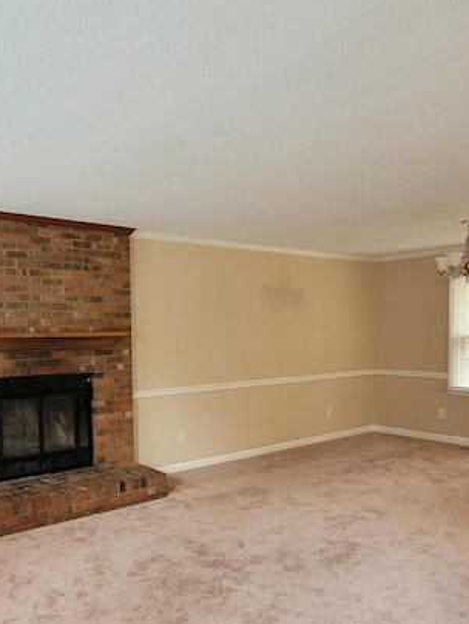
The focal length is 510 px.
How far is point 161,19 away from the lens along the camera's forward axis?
64.9 inches

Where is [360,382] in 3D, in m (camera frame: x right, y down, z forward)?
(1.64, 1.03, 7.48)

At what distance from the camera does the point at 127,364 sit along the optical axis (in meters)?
4.74

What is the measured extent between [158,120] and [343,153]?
3.70 feet

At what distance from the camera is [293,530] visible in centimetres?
372

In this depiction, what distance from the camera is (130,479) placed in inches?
163

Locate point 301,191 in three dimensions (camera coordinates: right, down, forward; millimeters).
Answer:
(419, -817, 3838)

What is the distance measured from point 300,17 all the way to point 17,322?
3.17m

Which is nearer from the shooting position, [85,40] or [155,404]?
[85,40]

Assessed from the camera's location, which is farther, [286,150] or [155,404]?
[155,404]

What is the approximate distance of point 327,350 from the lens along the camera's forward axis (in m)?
6.96

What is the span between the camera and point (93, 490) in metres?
3.84

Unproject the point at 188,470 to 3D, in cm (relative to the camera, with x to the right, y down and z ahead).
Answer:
(-51, 168, 524)

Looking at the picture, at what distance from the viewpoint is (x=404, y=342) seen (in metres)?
7.38

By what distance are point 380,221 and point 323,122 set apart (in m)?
2.58

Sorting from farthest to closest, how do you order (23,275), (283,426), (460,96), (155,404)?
1. (283,426)
2. (155,404)
3. (23,275)
4. (460,96)

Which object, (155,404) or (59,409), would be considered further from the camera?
(155,404)

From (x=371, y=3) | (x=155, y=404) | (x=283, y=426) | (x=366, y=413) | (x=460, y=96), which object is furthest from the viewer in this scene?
(x=366, y=413)

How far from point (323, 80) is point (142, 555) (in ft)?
9.17

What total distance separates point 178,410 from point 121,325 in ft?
3.73

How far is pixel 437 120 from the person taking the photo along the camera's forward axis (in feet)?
8.83

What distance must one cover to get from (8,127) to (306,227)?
3292 mm

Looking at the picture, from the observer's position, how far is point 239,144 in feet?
9.24
